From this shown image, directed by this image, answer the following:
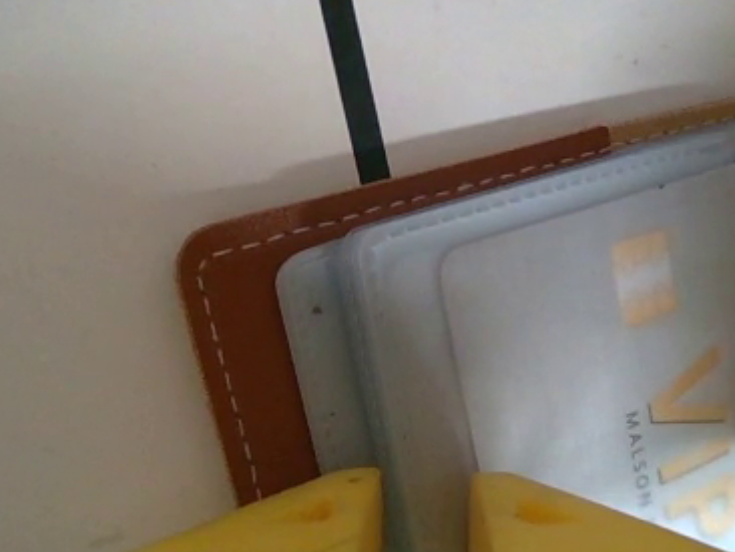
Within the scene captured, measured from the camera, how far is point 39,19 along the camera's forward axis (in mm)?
83

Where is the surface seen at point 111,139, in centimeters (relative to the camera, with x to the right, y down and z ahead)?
(-2.8, -1.5, 8.8)

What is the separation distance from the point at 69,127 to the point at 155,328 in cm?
2.4

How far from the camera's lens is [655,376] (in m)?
0.100

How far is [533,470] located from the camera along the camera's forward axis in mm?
96

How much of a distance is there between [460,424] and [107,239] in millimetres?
45

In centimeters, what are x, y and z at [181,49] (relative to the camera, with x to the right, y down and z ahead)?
(-2.1, -2.5, 8.8)

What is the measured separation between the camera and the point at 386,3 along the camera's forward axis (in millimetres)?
93

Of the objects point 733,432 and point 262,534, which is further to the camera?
point 733,432

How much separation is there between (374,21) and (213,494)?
0.197ft

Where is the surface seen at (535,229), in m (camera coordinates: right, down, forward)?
(0.020, -0.005, 0.092)

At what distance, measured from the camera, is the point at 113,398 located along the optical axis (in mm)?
93

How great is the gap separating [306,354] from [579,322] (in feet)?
0.107

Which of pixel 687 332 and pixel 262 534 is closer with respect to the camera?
pixel 262 534

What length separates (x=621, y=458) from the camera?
0.100m

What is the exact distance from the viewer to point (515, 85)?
0.100 m

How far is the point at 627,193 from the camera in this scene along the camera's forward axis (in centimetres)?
9.5

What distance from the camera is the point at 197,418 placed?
0.316 feet

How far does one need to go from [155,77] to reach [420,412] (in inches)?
1.88

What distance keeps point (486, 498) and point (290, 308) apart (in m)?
0.030
